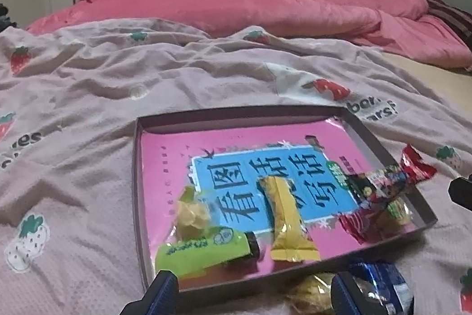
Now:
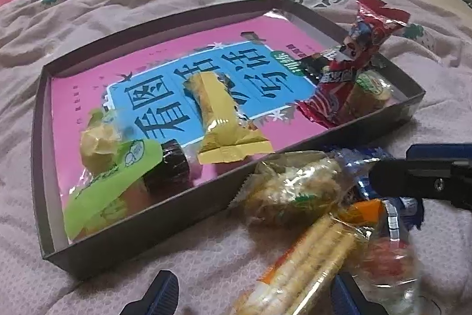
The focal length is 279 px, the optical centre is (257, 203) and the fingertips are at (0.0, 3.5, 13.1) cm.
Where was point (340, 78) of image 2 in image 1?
[375, 208]
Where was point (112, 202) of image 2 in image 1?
[201, 269]
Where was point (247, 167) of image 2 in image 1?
[300, 269]
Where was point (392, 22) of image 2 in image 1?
[423, 174]
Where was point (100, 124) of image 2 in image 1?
[196, 202]
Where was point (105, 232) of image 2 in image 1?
[193, 291]
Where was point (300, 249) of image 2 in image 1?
out of view
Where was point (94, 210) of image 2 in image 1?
[185, 271]
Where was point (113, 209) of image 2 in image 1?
[198, 271]
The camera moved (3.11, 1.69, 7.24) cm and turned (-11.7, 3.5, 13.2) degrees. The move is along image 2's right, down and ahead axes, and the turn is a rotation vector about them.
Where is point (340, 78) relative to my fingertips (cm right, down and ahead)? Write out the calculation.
In image 1: (375, 208)
Lens distortion: too large to triangulate
Depth by eye ≈ 17.3 cm
Right of the camera ≈ 5.7 cm
Down from the camera ≈ -8.6 cm
From the fingertips = (right, down, depth) - fingertips = (5.7, -8.6, 17.3) - (0.0, 3.5, 13.1) = (5.7, -12.1, 4.2) cm
Between the fingers? no
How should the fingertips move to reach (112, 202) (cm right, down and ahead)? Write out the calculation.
In image 1: (201, 269)
Lens distortion: too large to triangulate
Depth by eye ≈ 13.3 cm
Right of the camera ≈ -7.6 cm
Down from the camera ≈ 0.0 cm
From the fingertips = (right, down, depth) - fingertips = (-7.6, 0.0, 13.3) - (0.0, 3.5, 13.1) = (-7.6, -3.5, 0.2) cm
Between the fingers? no
